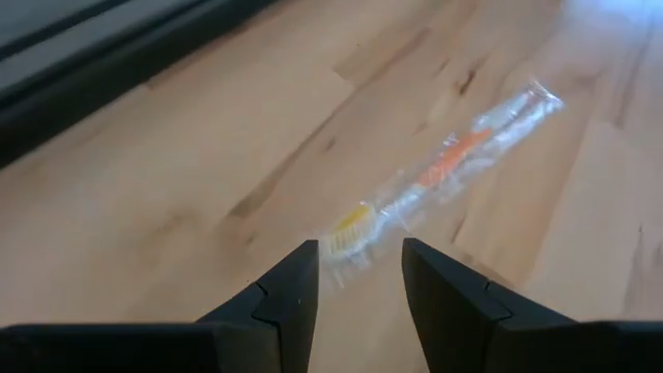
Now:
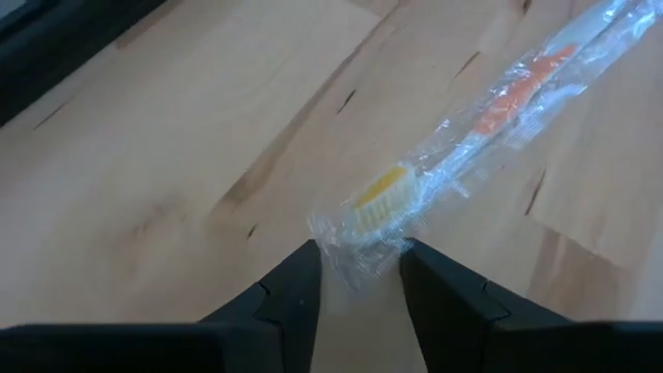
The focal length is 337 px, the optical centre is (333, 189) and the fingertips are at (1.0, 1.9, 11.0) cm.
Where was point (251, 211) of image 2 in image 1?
[252, 225]
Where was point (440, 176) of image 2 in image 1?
[392, 215]
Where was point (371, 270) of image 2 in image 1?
[343, 281]
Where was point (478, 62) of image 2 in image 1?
[425, 129]
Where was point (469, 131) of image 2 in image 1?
[414, 183]
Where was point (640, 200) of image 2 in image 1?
[527, 237]
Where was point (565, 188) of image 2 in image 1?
[478, 227]
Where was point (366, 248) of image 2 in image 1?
[339, 264]
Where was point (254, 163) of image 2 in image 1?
[256, 187]
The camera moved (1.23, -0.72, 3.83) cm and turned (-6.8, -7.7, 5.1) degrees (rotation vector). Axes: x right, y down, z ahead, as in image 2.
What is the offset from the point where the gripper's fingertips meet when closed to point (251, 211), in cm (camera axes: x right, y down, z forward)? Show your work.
In image 1: (252, 225)
Lens distortion: small
Corrected for the turn = (252, 225) rotated by (6.8, 7.7, -5.1) degrees = (301, 189)
Parallax in x = 301 - 251 = 50 px
Pixels from centre = 301 - 333 = -32 px
Depth = (focal length * move right - pixels from centre * move ahead) / parallax = (337 * 1.23 - (-32) * 3.83) / 50 = (414.51 - (-122.56)) / 50 = 537.07 / 50 = 10.7 cm
Right of the camera = (x - centre x) * depth / focal length = (251 - 333) * 10.7 / 337 = -2.6 cm
Down from the camera = (y - centre y) * depth / focal length = (211 - 189) * 10.7 / 337 = 0.7 cm
Offset = (right, down, depth) - fingertips = (-2.6, 0.7, 10.7) - (1.0, 1.9, 11.0) = (-3.6, -1.2, -0.3) cm
Is that point where the fingertips would close? maybe
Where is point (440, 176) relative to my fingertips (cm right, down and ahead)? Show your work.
In image 1: (392, 215)
Lens distortion: small
Corrected for the turn = (392, 215) rotated by (6.8, 7.7, -5.1) degrees = (440, 168)
Parallax in y = 168 - 176 = -8 px, too small to triangulate
Depth: about 11.6 cm
Right of the camera = (x - centre x) * depth / focal length = (440 - 333) * 11.6 / 337 = 3.7 cm
Down from the camera = (y - centre y) * depth / focal length = (176 - 189) * 11.6 / 337 = -0.4 cm
Offset = (right, down, depth) - fingertips = (3.7, -0.4, 11.6) - (1.0, 1.9, 11.0) = (2.7, -2.3, 0.6) cm
Is that point where the fingertips would close? no
